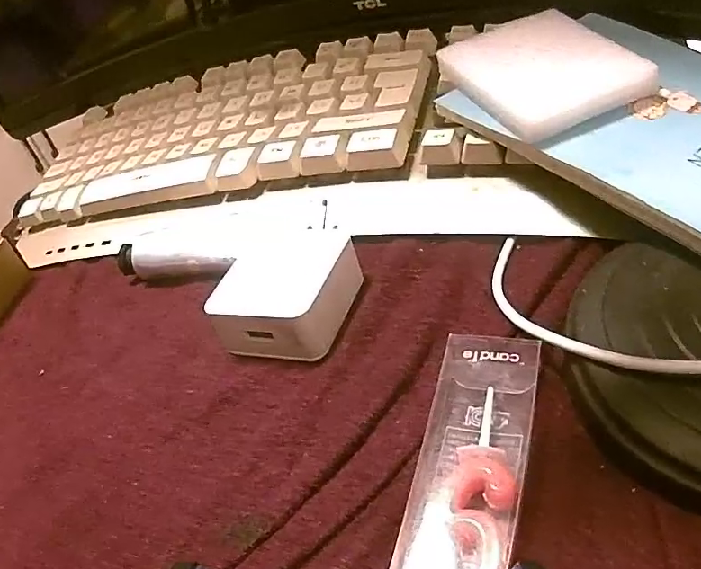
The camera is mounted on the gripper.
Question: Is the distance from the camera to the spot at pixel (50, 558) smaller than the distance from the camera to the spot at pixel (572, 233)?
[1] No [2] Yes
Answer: [2]

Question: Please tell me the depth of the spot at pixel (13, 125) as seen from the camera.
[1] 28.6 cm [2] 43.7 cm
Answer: [2]

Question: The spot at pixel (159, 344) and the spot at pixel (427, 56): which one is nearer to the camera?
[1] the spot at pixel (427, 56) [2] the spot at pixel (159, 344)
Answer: [2]

